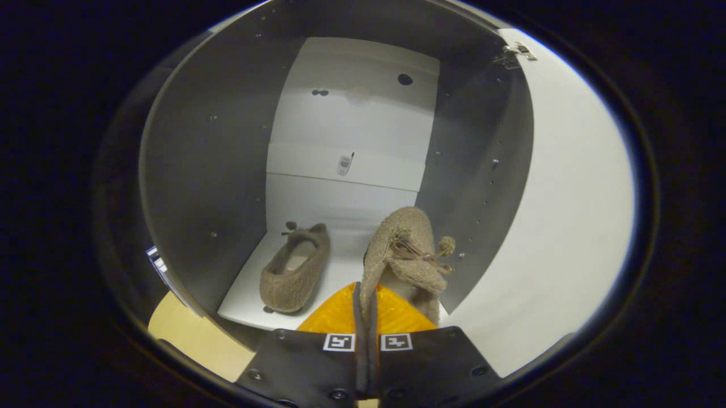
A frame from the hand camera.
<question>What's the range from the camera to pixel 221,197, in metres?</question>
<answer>0.18 metres.</answer>
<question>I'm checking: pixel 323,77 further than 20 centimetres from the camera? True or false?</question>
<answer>True.</answer>
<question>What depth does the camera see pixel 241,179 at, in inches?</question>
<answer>9 inches.</answer>
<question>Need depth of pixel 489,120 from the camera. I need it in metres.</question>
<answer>0.19 metres.</answer>
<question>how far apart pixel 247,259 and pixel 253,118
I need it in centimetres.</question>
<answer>28 centimetres.</answer>
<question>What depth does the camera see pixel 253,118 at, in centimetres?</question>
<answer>22 centimetres.</answer>
